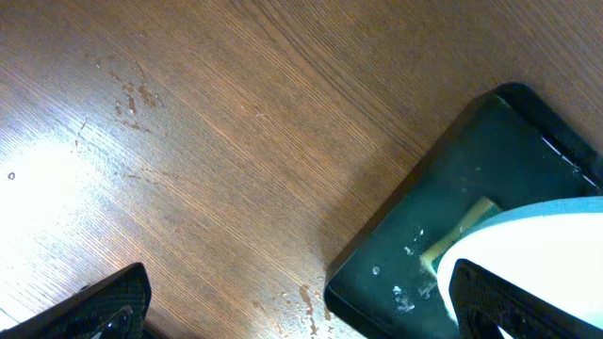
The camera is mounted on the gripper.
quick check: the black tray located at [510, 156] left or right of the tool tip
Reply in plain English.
Relative to the end effector, the black tray located at [510, 156] falls on the right.

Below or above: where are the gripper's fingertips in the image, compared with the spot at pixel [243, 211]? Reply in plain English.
The gripper's fingertips appear below the spot at pixel [243, 211] in the image.

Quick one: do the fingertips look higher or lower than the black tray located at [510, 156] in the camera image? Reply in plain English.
In the camera image, the fingertips appear lower than the black tray located at [510, 156].

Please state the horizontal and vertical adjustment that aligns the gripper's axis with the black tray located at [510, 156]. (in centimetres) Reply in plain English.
The alignment correction needed for the black tray located at [510, 156] in gripper coordinates is 21.4 centimetres right and 5.3 centimetres down.

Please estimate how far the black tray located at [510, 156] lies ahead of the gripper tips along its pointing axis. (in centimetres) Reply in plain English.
Along the tool axis, the black tray located at [510, 156] sits beyond the tool tip by 21.6 centimetres.

